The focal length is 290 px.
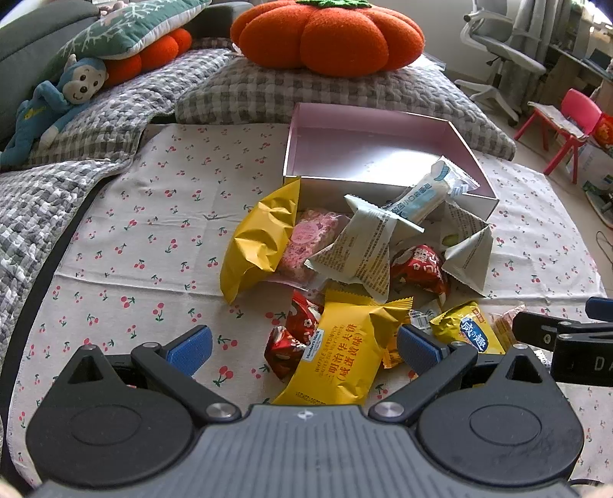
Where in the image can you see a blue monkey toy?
(50, 104)

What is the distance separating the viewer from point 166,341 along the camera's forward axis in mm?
224

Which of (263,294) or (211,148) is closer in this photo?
(263,294)

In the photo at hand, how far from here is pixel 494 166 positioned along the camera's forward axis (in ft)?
1.318

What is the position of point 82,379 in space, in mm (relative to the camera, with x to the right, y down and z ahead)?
(-72, 39, 66)

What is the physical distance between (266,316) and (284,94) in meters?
0.360

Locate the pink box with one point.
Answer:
(387, 141)

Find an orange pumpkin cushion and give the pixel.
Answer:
(329, 35)

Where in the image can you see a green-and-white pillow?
[126, 27]

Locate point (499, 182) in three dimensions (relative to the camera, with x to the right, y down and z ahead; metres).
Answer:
(0.321, -0.129, 0.375)

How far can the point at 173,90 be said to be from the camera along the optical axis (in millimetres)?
459

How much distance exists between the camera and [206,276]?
0.266m

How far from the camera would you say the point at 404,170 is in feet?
1.201

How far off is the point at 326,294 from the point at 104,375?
0.197 m

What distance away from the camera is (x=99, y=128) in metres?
0.354

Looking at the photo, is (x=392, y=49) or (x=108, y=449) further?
(x=392, y=49)

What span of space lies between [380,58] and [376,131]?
128 mm

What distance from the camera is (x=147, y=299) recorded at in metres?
0.247

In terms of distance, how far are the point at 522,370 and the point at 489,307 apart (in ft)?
0.688

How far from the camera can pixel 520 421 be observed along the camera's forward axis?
0.143 feet

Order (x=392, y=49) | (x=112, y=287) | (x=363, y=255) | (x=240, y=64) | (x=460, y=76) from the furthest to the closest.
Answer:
(x=460, y=76) > (x=240, y=64) > (x=392, y=49) > (x=112, y=287) > (x=363, y=255)
